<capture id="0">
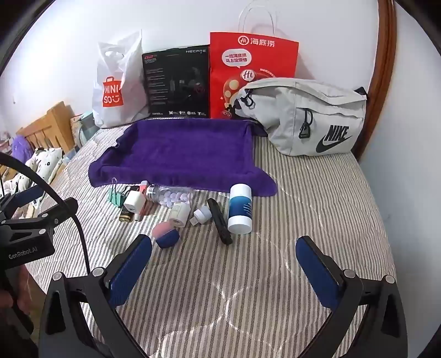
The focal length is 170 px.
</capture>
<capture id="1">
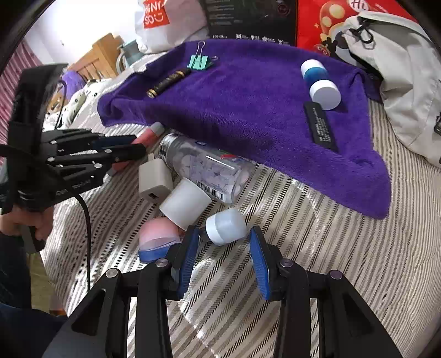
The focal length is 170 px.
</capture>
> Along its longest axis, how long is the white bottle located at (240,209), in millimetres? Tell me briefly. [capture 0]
The estimate for the length of the white bottle located at (240,209) is 81 mm.
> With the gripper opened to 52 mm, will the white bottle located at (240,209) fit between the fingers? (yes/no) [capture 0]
yes
